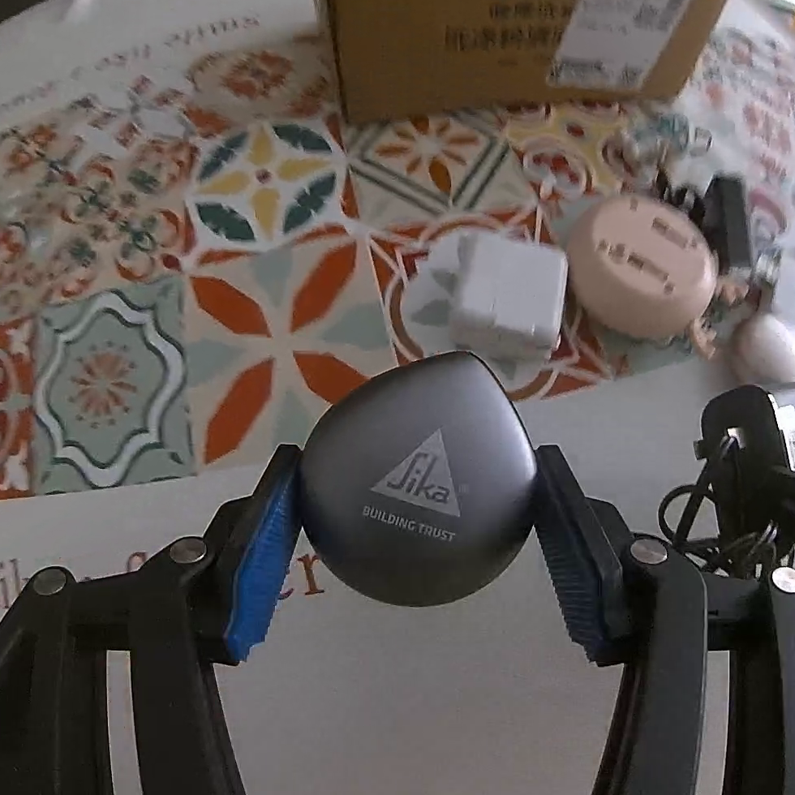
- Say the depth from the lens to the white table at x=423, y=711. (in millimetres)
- The white table at x=423, y=711 sits 145mm from the camera.
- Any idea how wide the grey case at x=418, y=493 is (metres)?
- To grasp the grey case at x=418, y=493, the gripper must open about 0.046m.
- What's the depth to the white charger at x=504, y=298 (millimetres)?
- Along the camera's viewing axis, the white charger at x=504, y=298 is 185mm out.
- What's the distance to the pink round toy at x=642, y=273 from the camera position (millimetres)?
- The pink round toy at x=642, y=273 is at a depth of 184mm.
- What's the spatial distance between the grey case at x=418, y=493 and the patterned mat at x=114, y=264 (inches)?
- A straight line from the grey case at x=418, y=493 to the patterned mat at x=114, y=264 would be 8.4in long.
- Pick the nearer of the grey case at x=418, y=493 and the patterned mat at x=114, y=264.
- The grey case at x=418, y=493 and the patterned mat at x=114, y=264 differ in depth, and the closer of them is the grey case.
